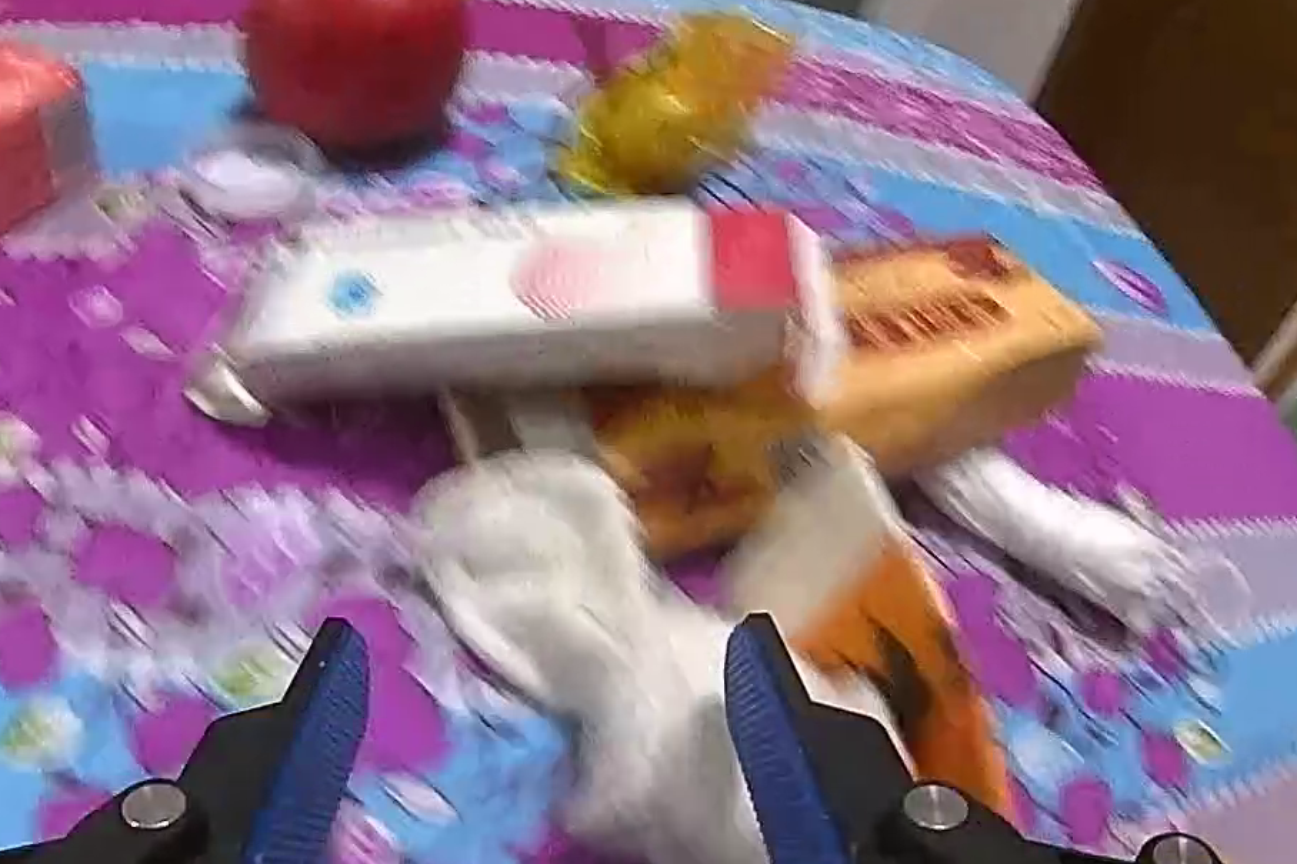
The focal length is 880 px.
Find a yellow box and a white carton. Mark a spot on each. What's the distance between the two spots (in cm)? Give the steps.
Yellow box: at (949, 339), depth ~ 19.1 cm
White carton: at (520, 310), depth ~ 17.8 cm
Gap across the image ~ 10.0 cm
Depth gap = 19.1 - 17.8 = 1.3 cm
Distance = sqrt(gap across the image**2 + depth gap**2) = sqrt(10.0**2 + 1.3**2) = 10.1 cm
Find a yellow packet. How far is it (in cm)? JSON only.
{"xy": [677, 110], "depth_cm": 27.5}
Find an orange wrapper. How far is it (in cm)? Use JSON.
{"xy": [906, 626], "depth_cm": 13.2}
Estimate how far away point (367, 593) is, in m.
0.166
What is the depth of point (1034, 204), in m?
0.379
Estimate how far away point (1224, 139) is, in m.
1.332
